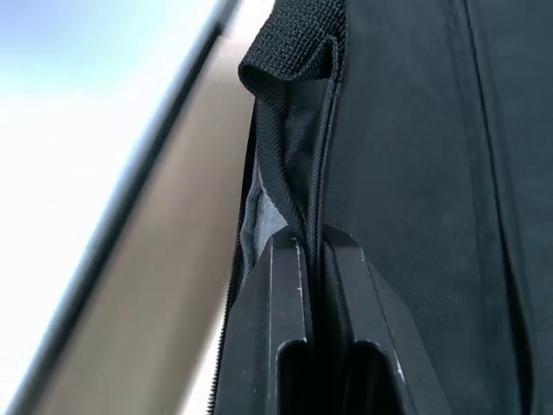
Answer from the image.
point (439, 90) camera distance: 189 mm.
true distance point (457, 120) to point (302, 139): 133 mm.
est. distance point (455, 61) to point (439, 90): 28 mm.
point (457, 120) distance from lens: 186 mm.
